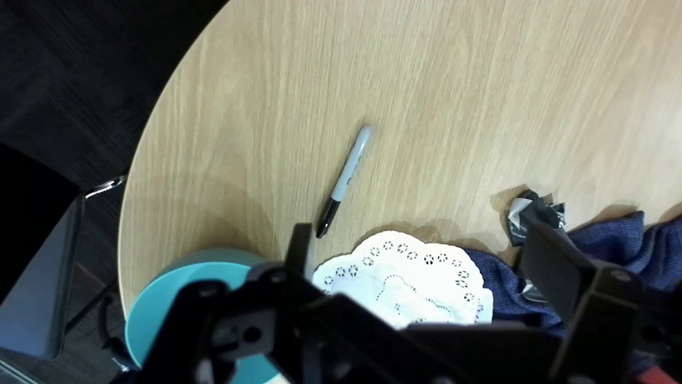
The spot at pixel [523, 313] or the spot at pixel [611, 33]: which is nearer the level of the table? The one that's lower is the spot at pixel [611, 33].
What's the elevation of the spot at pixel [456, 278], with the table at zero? Relative to the table, the height of the spot at pixel [456, 278] is 0.8 in.
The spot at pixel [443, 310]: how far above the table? Measured up from the table, the spot at pixel [443, 310] is at 0.8 in.
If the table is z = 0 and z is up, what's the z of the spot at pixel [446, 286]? The spot at pixel [446, 286] is 0.7 in above the table.
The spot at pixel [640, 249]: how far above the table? The spot at pixel [640, 249] is 0.8 in above the table.
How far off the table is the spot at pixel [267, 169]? The spot at pixel [267, 169] is 0.0 in above the table.
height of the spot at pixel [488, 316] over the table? Relative to the table, the height of the spot at pixel [488, 316] is 1.1 in.
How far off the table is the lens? The camera is 15.2 in above the table.
